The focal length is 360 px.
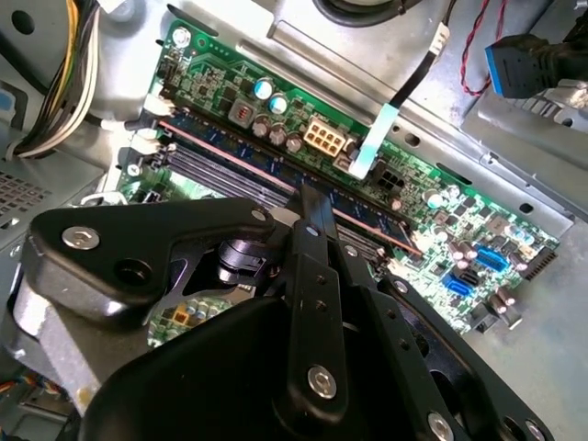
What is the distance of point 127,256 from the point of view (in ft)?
0.235

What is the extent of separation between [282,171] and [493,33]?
12.4 centimetres

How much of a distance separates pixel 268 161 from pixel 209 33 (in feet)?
0.212

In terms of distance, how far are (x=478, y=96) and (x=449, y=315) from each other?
0.140 m

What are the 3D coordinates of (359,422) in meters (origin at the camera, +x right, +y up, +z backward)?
(0.012, -0.037, -0.065)

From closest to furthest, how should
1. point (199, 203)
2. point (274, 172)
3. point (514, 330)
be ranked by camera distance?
point (199, 203) → point (274, 172) → point (514, 330)

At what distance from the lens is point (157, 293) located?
0.069 m

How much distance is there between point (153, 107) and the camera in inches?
6.44

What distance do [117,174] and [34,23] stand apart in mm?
80

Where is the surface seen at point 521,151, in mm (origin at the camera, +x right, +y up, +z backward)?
(92, 28, -145)

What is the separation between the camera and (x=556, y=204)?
0.706 ft

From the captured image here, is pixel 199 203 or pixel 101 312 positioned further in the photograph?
pixel 199 203

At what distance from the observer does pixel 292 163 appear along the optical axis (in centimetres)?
18.1

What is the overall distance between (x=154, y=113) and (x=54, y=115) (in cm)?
5.5

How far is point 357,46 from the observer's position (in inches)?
7.10

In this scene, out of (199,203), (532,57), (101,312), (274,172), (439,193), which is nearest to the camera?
(101,312)

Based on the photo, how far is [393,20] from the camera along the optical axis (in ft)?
0.573

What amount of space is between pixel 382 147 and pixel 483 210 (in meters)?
0.072

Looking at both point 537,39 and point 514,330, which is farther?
point 514,330

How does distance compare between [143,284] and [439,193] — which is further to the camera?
[439,193]

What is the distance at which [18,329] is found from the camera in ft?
0.230

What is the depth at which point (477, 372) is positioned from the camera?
0.298ft

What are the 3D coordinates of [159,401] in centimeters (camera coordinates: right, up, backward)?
(-2.0, -2.7, -5.4)
